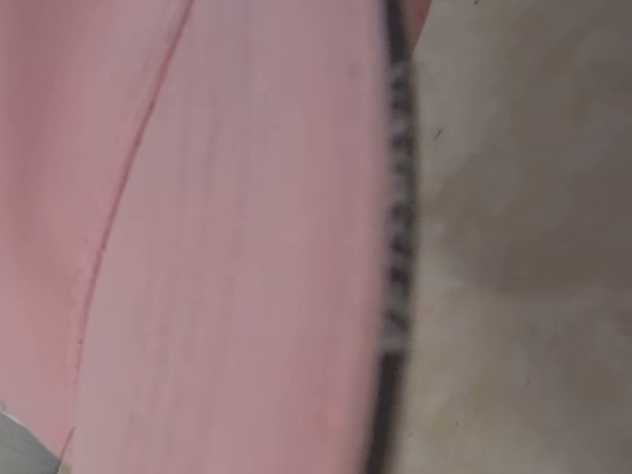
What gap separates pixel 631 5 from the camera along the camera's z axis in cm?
28.8

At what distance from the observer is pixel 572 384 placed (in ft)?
0.83

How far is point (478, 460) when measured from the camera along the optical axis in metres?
0.27

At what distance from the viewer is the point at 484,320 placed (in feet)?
0.94

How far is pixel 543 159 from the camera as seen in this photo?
29.1 centimetres

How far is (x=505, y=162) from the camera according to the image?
0.997 ft

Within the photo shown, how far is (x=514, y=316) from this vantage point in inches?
10.90

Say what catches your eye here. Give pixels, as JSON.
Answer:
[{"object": "brim", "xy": [209, 350]}]

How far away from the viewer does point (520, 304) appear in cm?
27.7
